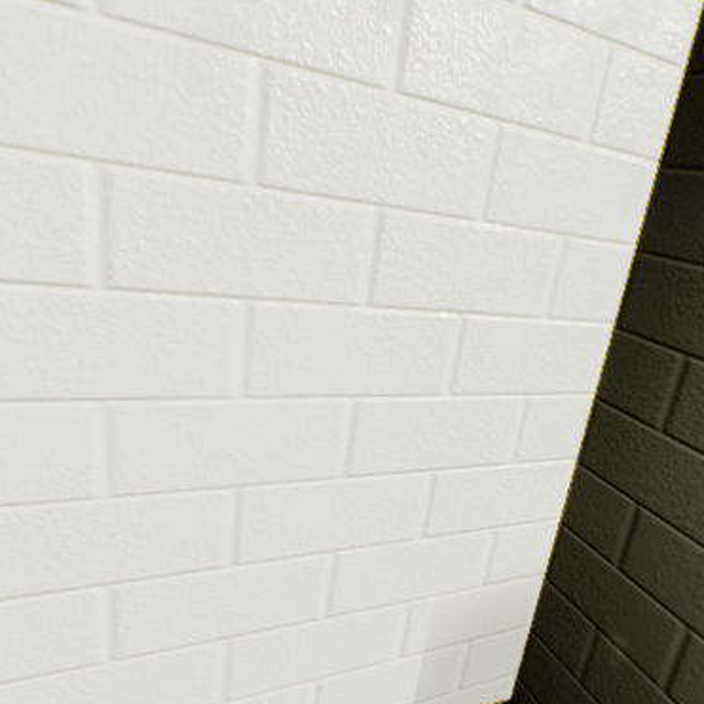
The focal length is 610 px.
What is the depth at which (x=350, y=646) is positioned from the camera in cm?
130

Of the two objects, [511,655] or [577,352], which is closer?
[577,352]

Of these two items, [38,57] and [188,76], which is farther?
[188,76]

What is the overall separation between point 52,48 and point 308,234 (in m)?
0.38

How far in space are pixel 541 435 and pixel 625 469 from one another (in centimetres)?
20

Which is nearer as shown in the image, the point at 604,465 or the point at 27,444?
the point at 27,444

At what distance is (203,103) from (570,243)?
0.70m

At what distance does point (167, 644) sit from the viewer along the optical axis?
44.5 inches

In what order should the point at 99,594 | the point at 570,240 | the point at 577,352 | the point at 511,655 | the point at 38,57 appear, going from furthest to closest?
the point at 511,655 > the point at 577,352 > the point at 570,240 > the point at 99,594 > the point at 38,57

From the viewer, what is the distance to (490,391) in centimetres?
123

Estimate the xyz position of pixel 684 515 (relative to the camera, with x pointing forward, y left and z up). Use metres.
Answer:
(1.10, -0.66, -0.32)

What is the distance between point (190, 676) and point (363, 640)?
0.36m

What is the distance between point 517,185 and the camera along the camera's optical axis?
3.64ft

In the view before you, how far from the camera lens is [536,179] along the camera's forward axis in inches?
44.1

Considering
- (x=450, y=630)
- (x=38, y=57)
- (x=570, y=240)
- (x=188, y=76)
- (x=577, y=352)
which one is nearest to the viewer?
(x=38, y=57)

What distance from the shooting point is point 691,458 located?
1.09 metres

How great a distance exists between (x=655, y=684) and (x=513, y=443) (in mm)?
588

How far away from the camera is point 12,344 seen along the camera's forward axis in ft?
2.97

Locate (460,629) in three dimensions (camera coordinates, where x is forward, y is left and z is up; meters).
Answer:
(1.42, -0.27, -0.69)

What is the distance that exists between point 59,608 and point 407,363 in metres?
0.72

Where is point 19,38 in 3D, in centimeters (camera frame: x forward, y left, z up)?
(82, 38, 36)

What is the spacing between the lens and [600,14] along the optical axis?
3.51 feet

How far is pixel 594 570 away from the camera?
51.5 inches
